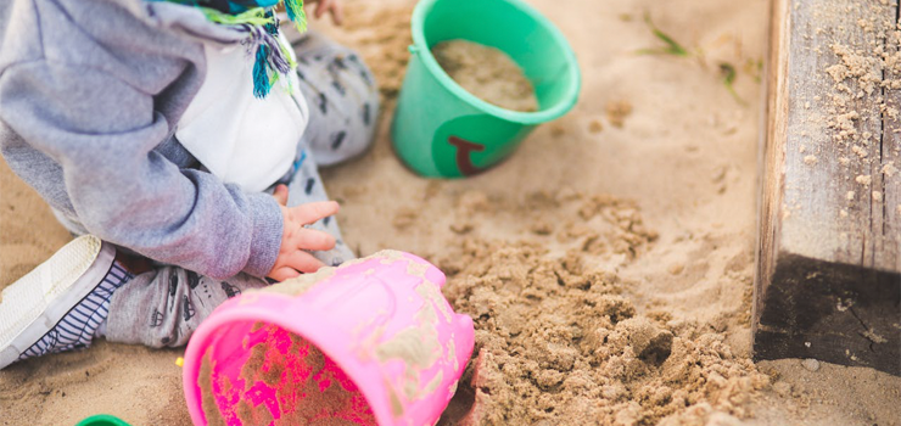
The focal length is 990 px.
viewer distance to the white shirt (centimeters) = 97
